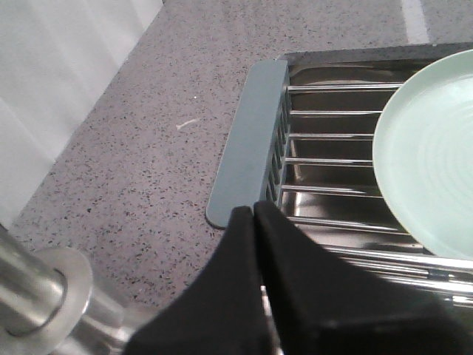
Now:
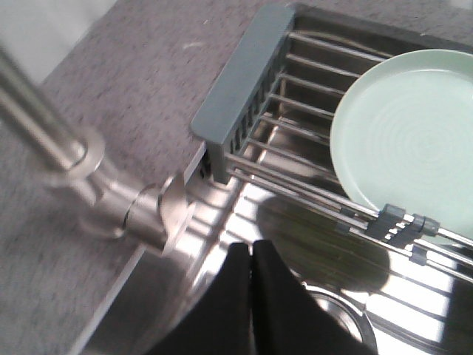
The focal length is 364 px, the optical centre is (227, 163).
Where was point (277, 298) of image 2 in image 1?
on the gripper
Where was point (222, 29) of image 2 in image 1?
[215, 100]
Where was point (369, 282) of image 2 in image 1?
out of view
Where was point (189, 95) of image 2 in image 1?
[196, 178]
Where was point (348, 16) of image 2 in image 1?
[347, 51]
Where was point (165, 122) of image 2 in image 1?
[175, 218]
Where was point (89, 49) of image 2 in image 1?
[72, 160]
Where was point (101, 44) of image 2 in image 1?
[84, 151]
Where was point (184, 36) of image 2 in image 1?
[175, 118]
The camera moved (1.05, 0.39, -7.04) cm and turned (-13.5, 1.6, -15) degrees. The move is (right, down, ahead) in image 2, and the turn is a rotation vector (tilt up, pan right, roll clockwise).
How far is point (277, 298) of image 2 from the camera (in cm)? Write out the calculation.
Same point in image 1: it moves with the camera, so can't triangulate
Depth ~ 7.9 cm
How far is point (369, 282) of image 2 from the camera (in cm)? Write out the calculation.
Same point in image 1: out of view, so can't triangulate
Depth ~ 45.5 cm
